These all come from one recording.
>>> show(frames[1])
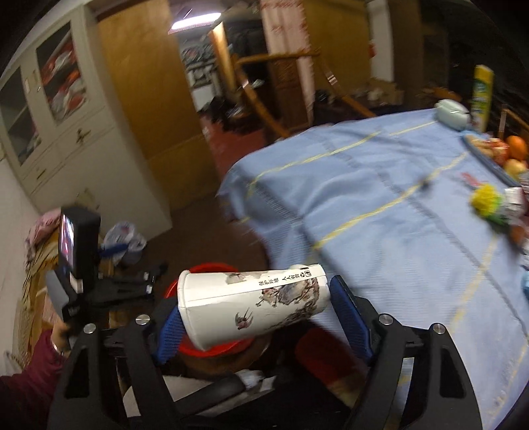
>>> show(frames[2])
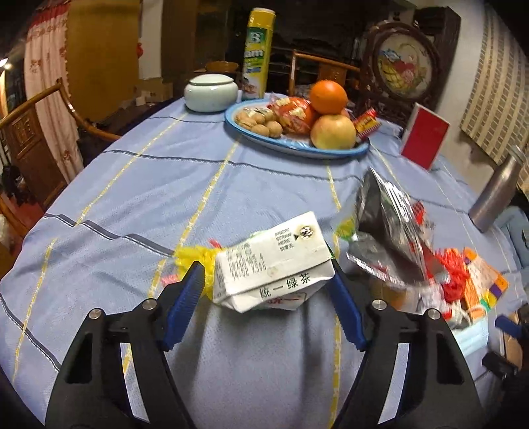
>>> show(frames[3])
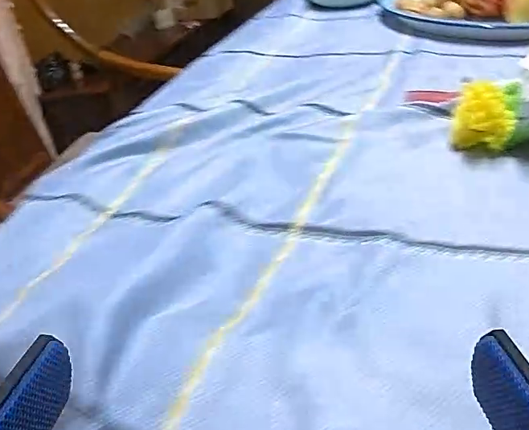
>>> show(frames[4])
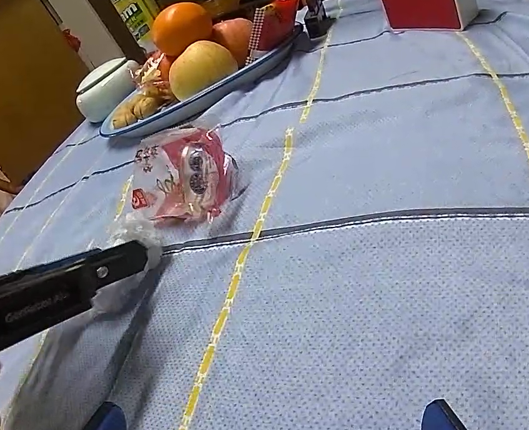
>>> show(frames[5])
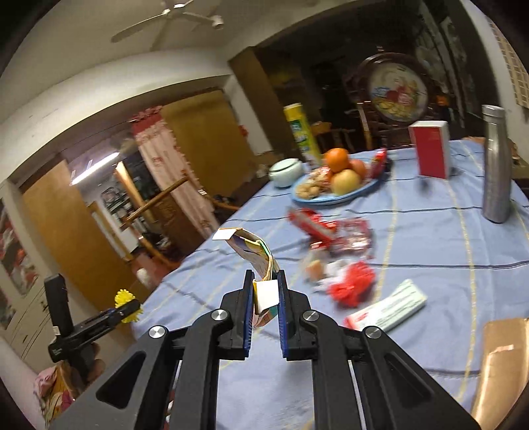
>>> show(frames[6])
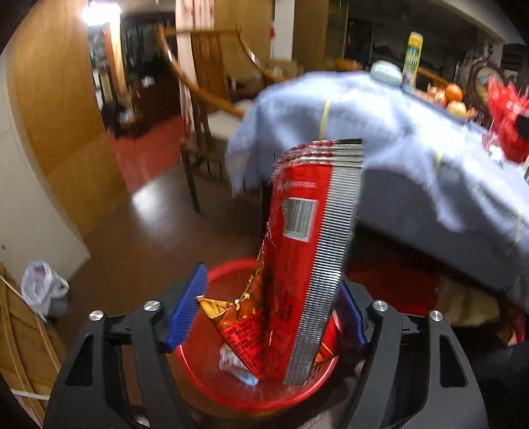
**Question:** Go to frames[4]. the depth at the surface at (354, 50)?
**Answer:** 39.0 centimetres

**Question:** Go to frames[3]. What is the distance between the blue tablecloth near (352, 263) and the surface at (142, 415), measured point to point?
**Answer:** 13.8 centimetres

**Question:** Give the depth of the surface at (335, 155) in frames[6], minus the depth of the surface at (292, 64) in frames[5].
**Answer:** -244.6 centimetres

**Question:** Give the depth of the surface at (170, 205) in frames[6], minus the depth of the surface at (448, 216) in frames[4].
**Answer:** 105.8 centimetres

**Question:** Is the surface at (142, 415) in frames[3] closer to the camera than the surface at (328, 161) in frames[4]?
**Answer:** yes

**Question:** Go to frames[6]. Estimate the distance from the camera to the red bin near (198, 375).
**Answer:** 18.0 centimetres

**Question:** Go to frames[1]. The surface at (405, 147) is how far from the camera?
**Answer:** 32.7 centimetres

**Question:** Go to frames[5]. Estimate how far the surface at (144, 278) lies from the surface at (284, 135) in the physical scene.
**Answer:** 280.7 centimetres

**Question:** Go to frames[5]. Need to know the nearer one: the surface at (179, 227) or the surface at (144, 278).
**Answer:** the surface at (179, 227)

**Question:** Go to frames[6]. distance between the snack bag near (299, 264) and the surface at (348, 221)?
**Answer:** 2.2 centimetres

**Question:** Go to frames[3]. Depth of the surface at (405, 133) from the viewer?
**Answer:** 37.5 centimetres

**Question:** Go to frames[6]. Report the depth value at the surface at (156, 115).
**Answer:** 261.1 centimetres

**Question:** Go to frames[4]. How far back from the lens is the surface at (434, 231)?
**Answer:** 16.4 centimetres

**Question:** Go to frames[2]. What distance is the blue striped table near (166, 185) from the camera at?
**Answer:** 23.6 centimetres

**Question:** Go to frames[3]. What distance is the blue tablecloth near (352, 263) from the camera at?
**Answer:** 27.1 centimetres

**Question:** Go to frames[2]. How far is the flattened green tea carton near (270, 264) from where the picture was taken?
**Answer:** 10.2 centimetres

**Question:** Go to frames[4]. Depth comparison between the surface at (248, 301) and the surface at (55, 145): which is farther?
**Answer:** the surface at (55, 145)

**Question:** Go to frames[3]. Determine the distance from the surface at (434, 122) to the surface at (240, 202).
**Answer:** 17.2 centimetres

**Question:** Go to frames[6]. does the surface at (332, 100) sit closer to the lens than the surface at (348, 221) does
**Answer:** no

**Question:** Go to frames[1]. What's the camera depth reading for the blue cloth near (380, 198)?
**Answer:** 24.3 centimetres

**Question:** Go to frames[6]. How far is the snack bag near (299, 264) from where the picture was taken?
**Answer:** 6.8 centimetres

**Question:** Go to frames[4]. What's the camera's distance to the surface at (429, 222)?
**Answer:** 16.8 centimetres

